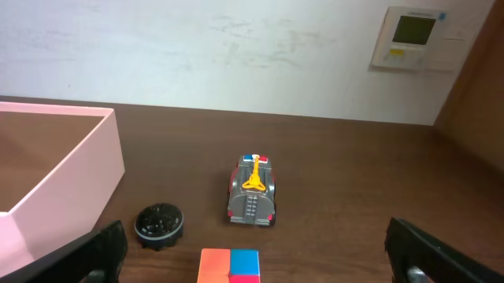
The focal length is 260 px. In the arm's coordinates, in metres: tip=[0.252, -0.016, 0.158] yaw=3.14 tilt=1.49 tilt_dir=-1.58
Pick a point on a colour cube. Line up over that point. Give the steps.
Colour cube: at (229, 266)
Spot straight below the gripper: below the image
Offset right in the image: about -0.006 m
Offset up in the image: about 0.068 m
Image right, in the arm's axes = (cos(yaw), sin(yaw)) = (cos(3.14), sin(3.14)) = (-1.000, 0.002)
Image up, in the arm's axes = (-sin(yaw), cos(yaw)) = (-0.002, -1.000)
Move = offset right * image right + offset up * image up = -0.006 * (-1.000, 0.002) + 0.068 * (-0.002, -1.000) = (0.006, -0.068) m
Goal = tip + move = (0.252, -0.016) + (0.006, -0.068) = (0.258, -0.084) m
Distance to move = sqrt(0.006^2 + (-0.068)^2) = 0.068 m
Lined up to begin with (within 0.02 m)? 0.068 >= 0.02, so no
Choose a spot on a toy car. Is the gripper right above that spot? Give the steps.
Toy car: at (252, 192)
Spot straight below the gripper: below the image
Offset right in the image: about 0.012 m
Offset up in the image: about 0.138 m
Image right, in the arm's axes = (cos(yaw), sin(yaw)) = (cos(3.14), sin(3.14)) = (-1.000, 0.002)
Image up, in the arm's axes = (-sin(yaw), cos(yaw)) = (-0.002, -1.000)
Move = offset right * image right + offset up * image up = 0.012 * (-1.000, 0.002) + 0.138 * (-0.002, -1.000) = (-0.012, -0.138) m
Goal = tip + move = (0.252, -0.016) + (-0.012, -0.138) = (0.240, -0.154) m
Distance to move = sqrt((-0.012)^2 + (-0.138)^2) = 0.139 m
Lined up (within 0.02 m)? 0.139 >= 0.02, so no
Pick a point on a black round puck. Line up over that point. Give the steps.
Black round puck: at (158, 224)
Spot straight below the gripper: below the image
Offset right in the image: about -0.085 m
Offset up in the image: about 0.131 m
Image right, in the arm's axes = (cos(yaw), sin(yaw)) = (cos(3.14), sin(3.14)) = (-1.000, 0.002)
Image up, in the arm's axes = (-sin(yaw), cos(yaw)) = (-0.002, -1.000)
Move = offset right * image right + offset up * image up = -0.085 * (-1.000, 0.002) + 0.131 * (-0.002, -1.000) = (0.085, -0.131) m
Goal = tip + move = (0.252, -0.016) + (0.085, -0.131) = (0.337, -0.147) m
Distance to move = sqrt(0.085^2 + (-0.131)^2) = 0.156 m
Lined up to begin with (within 0.02 m)? 0.156 >= 0.02, so no
